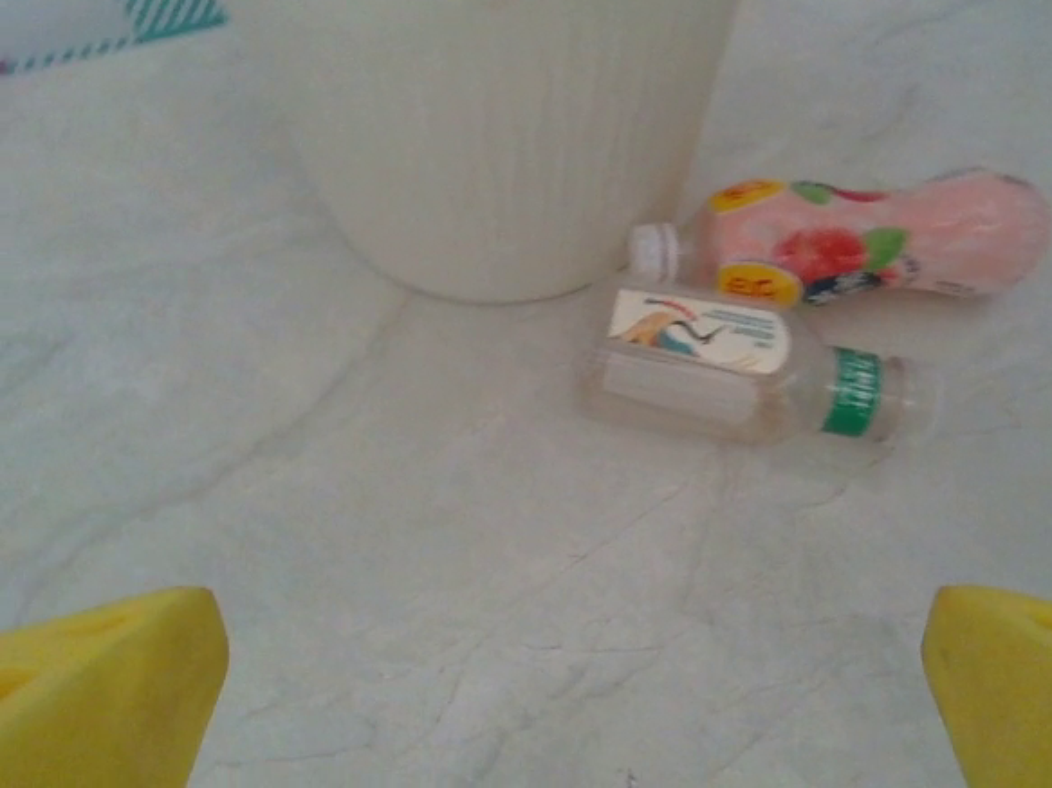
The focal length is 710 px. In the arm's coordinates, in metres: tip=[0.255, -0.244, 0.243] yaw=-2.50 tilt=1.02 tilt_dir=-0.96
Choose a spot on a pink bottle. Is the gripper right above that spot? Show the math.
Pink bottle: at (903, 238)
Where the gripper would land: (550, 745)
Error right in the image ~ 0.168 m
Error up in the image ~ 0.208 m
Image right, in the arm's axes = (cos(yaw), sin(yaw)) = (cos(-2.50), sin(-2.50)) = (-0.801, -0.598)
Image up, in the arm's axes = (-sin(yaw), cos(yaw)) = (0.598, -0.801)
Move = error right * image right + error up * image up = 0.168 * (-0.801, -0.598) + 0.208 * (0.598, -0.801) = (-0.010, -0.267) m
Goal = tip + move = (0.255, -0.244) + (-0.010, -0.267) = (0.245, -0.511) m
Distance to move = sqrt((-0.010)**2 + (-0.267)**2) = 0.267 m
Lined up (within 0.02 m)? 0.267 >= 0.02, so no
